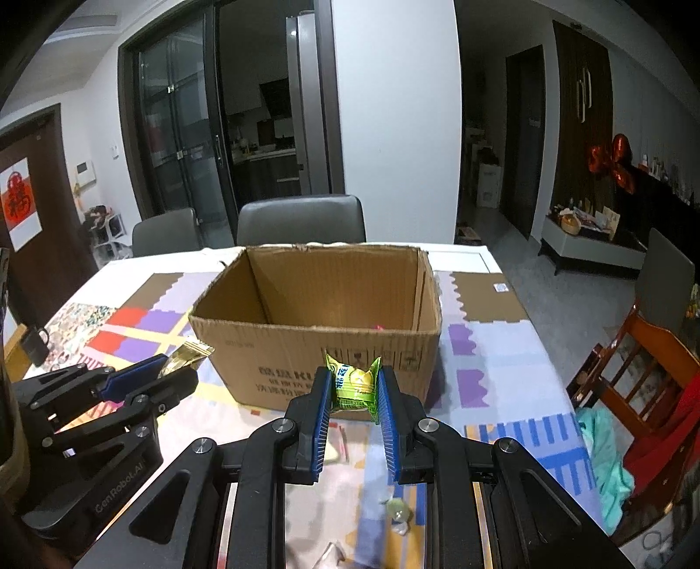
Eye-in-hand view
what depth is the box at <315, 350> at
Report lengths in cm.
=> 21.7 centimeters.
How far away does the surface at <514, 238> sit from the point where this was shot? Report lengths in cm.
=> 233.0 centimeters.
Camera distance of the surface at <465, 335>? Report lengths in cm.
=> 39.1 centimeters.
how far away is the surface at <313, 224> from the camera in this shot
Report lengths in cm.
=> 70.0 centimeters.
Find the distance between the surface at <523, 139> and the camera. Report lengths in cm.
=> 211.2 centimeters.
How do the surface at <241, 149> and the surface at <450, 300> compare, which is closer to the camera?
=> The surface at <450, 300>.
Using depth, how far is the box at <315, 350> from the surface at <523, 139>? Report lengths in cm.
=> 320.9 centimeters.
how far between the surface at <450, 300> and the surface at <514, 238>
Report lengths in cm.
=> 244.3 centimeters.
